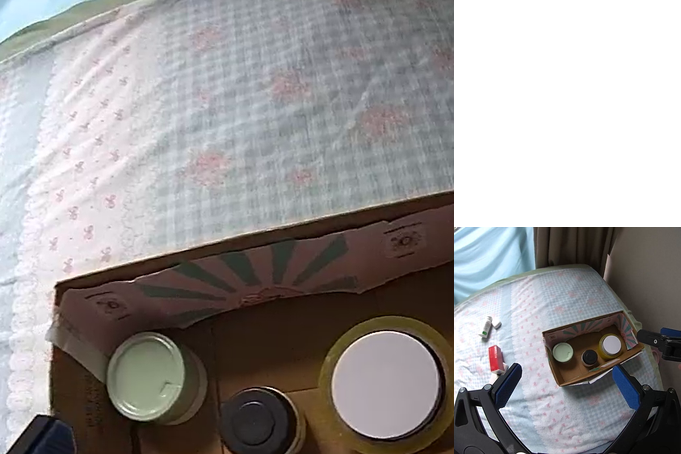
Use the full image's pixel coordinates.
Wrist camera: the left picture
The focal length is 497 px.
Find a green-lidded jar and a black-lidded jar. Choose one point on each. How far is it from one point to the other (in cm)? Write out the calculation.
Green-lidded jar: at (151, 367), depth ≈ 36.2 cm
Black-lidded jar: at (256, 424), depth ≈ 32.3 cm
Offset across the image ≈ 8.7 cm
Depth offset = 36.2 - 32.3 = 3.9 cm
Distance = √(offset across the image² + depth offset²) = √(8.7² + 3.9²) = 9.5 cm
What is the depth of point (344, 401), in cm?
30.7
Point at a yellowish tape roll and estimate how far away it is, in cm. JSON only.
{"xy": [387, 372], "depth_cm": 30.5}
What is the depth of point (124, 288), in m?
0.346
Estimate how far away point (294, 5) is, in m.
0.538
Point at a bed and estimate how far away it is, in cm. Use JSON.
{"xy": [280, 93], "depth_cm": 48.3}
